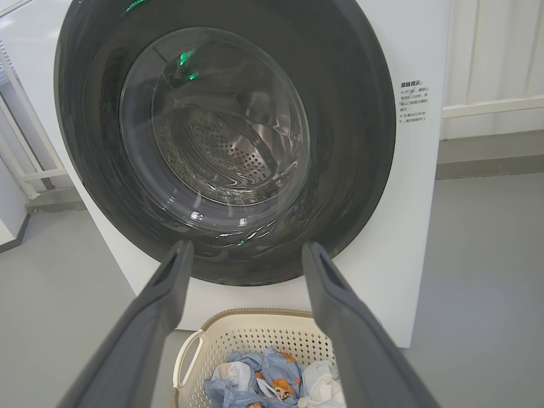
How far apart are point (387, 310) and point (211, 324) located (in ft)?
1.022

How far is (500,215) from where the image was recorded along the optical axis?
0.877 m

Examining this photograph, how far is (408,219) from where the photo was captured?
39.8 centimetres

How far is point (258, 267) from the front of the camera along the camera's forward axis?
0.444m

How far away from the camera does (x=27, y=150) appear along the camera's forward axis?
1320 mm

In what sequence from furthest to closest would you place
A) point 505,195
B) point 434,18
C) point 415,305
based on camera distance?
point 505,195, point 415,305, point 434,18

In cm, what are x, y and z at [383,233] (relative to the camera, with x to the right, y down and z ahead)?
(15.9, 4.2, 41.6)

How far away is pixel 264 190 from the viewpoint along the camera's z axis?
0.446m

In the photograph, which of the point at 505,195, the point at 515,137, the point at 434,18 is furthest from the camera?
the point at 515,137

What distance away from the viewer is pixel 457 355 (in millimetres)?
529

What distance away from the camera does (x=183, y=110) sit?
41.0 cm

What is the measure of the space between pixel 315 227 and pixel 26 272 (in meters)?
1.196

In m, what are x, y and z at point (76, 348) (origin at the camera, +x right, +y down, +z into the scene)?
(-0.489, 0.365, 0.632)

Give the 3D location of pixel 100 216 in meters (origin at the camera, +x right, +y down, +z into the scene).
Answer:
(-0.330, 0.025, 0.497)

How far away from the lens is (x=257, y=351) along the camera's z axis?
549 millimetres

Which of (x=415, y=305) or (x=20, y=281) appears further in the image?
(x=20, y=281)

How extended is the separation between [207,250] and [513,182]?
1112mm

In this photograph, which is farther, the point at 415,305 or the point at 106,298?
the point at 106,298

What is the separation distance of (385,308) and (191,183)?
0.392 metres

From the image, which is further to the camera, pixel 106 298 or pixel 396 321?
pixel 106 298

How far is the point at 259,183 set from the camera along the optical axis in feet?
1.468

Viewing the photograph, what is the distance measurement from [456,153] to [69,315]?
1.461m

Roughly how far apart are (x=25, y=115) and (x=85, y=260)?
0.888 m
